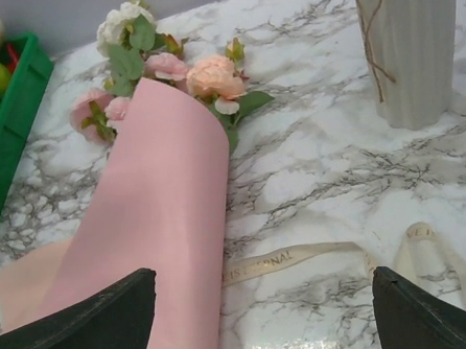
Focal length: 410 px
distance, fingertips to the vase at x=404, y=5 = 26.9 centimetres
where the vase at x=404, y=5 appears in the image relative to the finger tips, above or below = above
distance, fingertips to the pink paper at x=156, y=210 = 30.8 centimetres
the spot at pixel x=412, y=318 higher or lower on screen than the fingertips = lower
